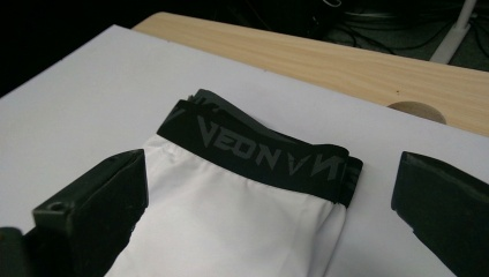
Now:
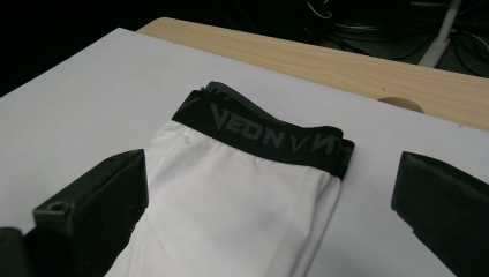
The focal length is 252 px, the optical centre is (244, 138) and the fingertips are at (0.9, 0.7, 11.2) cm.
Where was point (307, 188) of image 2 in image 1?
[305, 221]
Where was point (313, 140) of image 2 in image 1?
[313, 161]
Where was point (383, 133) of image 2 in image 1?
[396, 149]
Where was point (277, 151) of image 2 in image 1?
[271, 173]
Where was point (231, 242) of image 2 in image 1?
out of view
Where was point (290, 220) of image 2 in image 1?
[285, 257]
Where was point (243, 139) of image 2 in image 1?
[234, 157]
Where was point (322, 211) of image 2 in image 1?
[323, 247]
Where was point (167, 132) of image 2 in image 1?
[151, 147]
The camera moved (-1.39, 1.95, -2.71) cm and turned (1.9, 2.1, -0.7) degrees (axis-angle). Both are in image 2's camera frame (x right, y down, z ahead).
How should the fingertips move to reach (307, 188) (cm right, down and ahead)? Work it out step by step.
Match in image 1: (305, 221)
Lens distortion: small
Without the rotation = (305, 221) rotated by (-1.9, -2.1, 0.7) degrees = (295, 230)
Parallax in y = 230 - 188 = 42 px
Pixels from centre = 230 - 138 = 92 px
Depth = (focal length × move down - pixels from centre × move ahead) / parallax = (252 × 1.95 - 92 × (-2.71)) / 42 = (491.4 - (-249.32)) / 42 = 740.72 / 42 = 17.6 cm
Right of the camera = (x - centre x) × depth / focal length = (307 - 244) × 17.6 / 252 = 4.4 cm
Down from the camera = (y - centre y) × depth / focal length = (188 - 138) × 17.6 / 252 = 3.5 cm
Offset = (right, down, depth) - fingertips = (4.4, 3.5, 17.6) - (0.9, 0.7, 11.2) = (3.5, 2.8, 6.4) cm
Would the fingertips close on that exact spot? no
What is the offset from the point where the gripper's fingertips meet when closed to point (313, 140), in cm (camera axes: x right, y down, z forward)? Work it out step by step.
Match in image 1: (313, 161)
Lens distortion: small
Without the rotation = (313, 161) rotated by (-1.9, -2.1, 0.7) degrees = (303, 170)
Parallax in y = 170 - 140 = 30 px
Pixels from centre = 170 - 138 = 32 px
Depth = (focal length × move down - pixels from centre × move ahead) / parallax = (252 × 1.95 - 32 × (-2.71)) / 30 = (491.4 - (-86.72)) / 30 = 578.12 / 30 = 19.3 cm
Right of the camera = (x - centre x) × depth / focal length = (313 - 244) × 19.3 / 252 = 5.3 cm
Down from the camera = (y - centre y) × depth / focal length = (140 - 138) × 19.3 / 252 = 0.2 cm
Offset = (right, down, depth) - fingertips = (5.3, 0.2, 19.3) - (0.9, 0.7, 11.2) = (4.4, -0.5, 8.1) cm
Would the fingertips close on that exact spot? no
